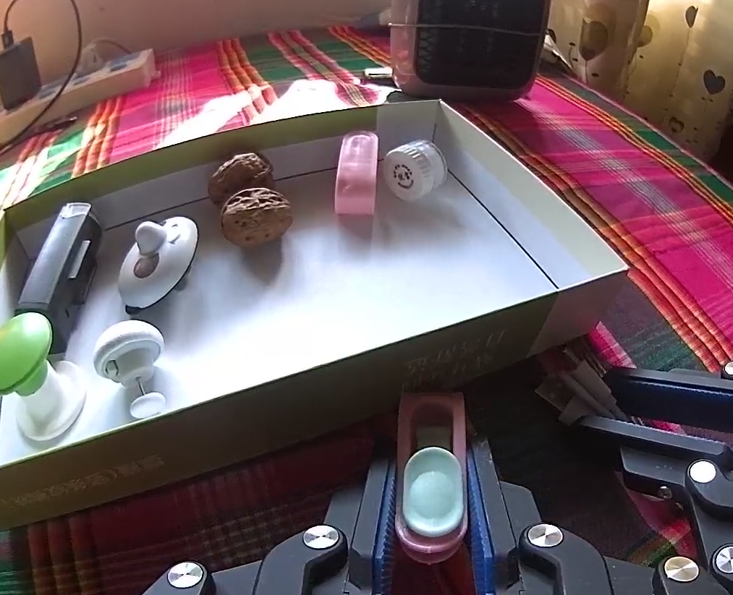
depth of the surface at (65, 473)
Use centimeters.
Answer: About 9.3 centimeters from the camera.
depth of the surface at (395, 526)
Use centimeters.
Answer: Around 9.3 centimeters.
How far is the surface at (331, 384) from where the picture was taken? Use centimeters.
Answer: Depth: 11.3 centimeters.
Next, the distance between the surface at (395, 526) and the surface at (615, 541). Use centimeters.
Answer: approx 7.2 centimeters
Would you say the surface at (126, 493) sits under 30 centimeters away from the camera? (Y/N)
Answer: Y.
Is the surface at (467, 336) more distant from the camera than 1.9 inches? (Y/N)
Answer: Y.
